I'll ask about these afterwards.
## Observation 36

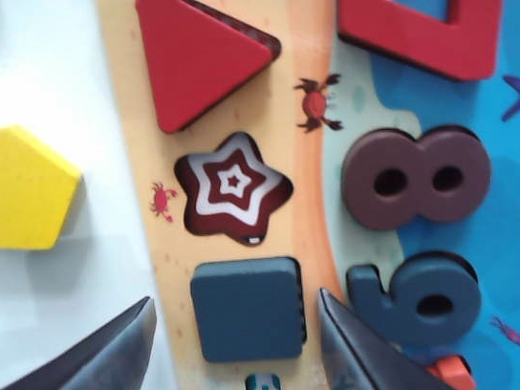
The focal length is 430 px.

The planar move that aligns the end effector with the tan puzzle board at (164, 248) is 0.9 in left and 0.7 in up.
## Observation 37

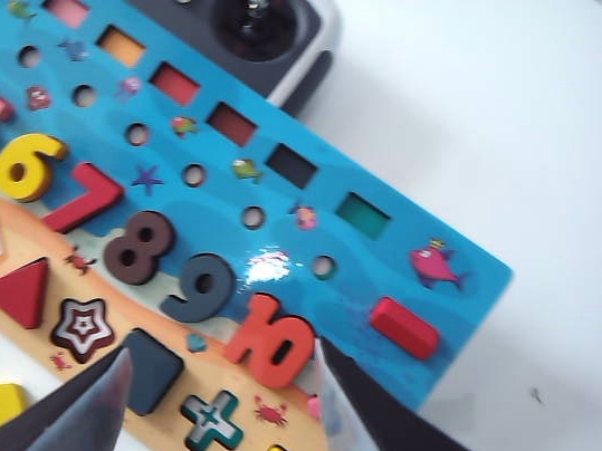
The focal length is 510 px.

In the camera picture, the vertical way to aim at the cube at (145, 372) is down.
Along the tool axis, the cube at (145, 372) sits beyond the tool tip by 3.8 in.
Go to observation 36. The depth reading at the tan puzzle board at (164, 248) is 5.3 in.
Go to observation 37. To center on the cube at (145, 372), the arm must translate left.
